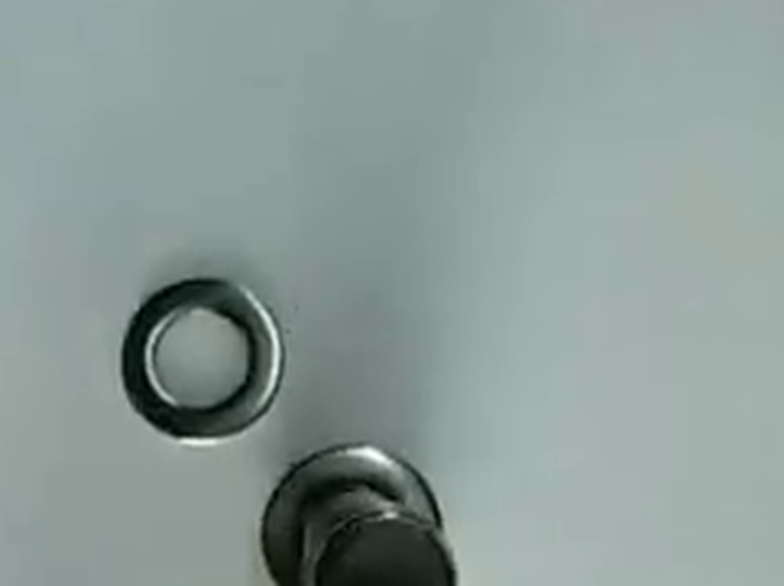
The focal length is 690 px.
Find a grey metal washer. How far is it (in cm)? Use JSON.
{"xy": [199, 425], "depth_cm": 14.8}
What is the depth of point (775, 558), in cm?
15.3
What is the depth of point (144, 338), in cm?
14.9
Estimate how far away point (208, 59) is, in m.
0.163
